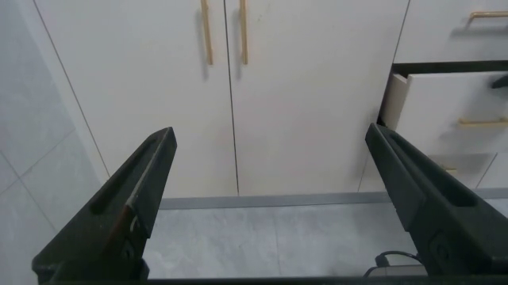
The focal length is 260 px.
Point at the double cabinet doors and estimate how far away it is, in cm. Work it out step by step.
Position in the image: (159, 94)
Edges: (77, 98), (382, 98)
Size in the image = 382 − 77 = 305 px
True size ≈ 76.4 cm
Depth = focal length × true size / size in the image = 260 × 76.4 / 305 = 65.1 cm
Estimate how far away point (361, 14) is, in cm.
54.2
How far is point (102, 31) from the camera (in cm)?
54.1
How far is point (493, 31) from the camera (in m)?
0.575
